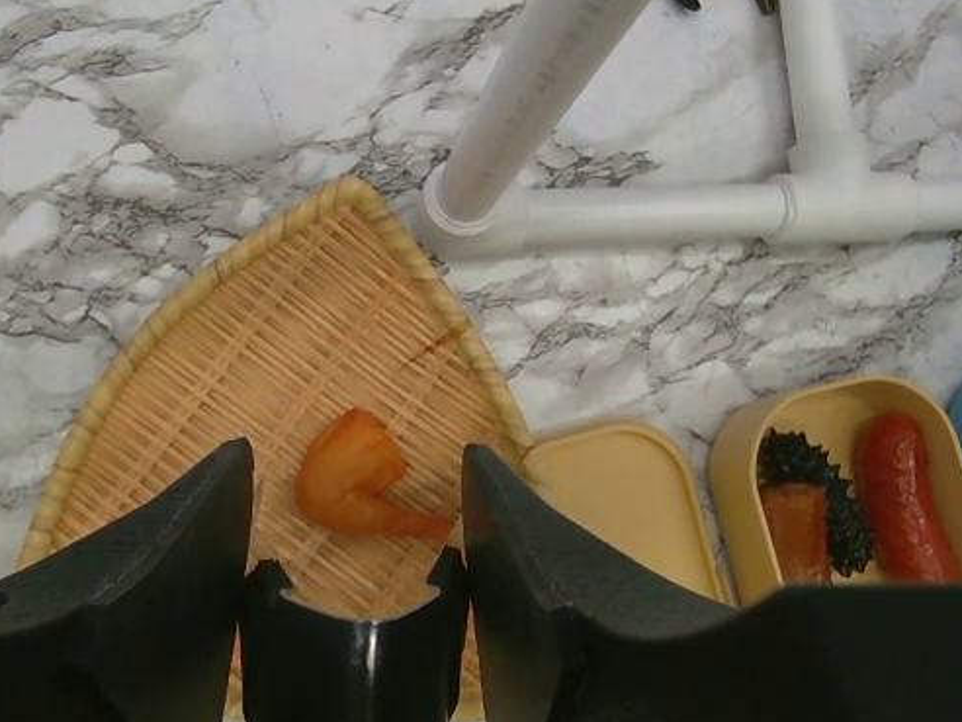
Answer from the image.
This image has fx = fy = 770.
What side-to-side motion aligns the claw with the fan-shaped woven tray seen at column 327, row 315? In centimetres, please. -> Left: 2.1 centimetres
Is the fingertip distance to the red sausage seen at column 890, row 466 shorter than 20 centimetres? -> No
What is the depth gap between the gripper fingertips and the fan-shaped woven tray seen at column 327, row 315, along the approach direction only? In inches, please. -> About 6.0 inches
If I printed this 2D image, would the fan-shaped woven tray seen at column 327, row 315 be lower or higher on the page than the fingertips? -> Higher
